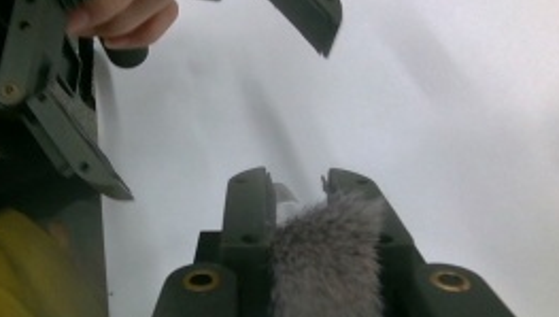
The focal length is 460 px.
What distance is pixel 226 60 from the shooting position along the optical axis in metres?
0.32

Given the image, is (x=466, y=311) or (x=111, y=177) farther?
(x=111, y=177)

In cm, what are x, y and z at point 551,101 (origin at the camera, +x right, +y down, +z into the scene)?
(14.3, -3.0, 25.1)

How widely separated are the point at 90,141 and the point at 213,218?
123 mm

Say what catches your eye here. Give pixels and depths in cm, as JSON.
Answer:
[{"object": "grey bristles", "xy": [328, 296], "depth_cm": 7.1}]

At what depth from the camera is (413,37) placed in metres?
0.29

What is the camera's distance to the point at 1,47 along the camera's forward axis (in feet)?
0.53

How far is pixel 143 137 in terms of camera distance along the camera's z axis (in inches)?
11.72

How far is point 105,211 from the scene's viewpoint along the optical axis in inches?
10.75

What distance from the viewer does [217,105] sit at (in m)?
0.30

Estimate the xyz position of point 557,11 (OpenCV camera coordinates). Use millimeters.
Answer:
(162, -85, 279)

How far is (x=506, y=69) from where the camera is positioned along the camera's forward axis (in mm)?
267

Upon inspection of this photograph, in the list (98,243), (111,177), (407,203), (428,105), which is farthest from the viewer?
(98,243)

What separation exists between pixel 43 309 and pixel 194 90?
19.2 centimetres

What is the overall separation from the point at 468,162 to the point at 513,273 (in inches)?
2.34

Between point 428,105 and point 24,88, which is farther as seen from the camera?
point 428,105

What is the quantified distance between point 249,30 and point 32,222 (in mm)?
252

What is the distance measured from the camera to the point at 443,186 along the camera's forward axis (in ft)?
0.78
